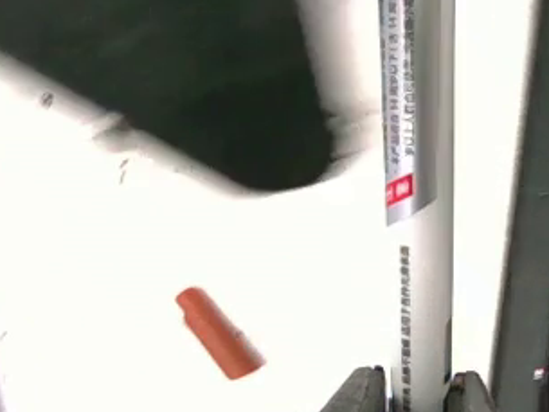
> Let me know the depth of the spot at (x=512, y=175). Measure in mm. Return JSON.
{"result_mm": 283}
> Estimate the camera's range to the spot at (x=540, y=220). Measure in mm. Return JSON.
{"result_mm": 278}
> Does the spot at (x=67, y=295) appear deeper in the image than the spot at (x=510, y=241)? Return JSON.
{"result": true}
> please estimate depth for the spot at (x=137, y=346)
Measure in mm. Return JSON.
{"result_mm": 328}
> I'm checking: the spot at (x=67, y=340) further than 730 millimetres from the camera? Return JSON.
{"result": false}
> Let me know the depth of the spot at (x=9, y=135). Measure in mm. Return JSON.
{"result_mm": 356}
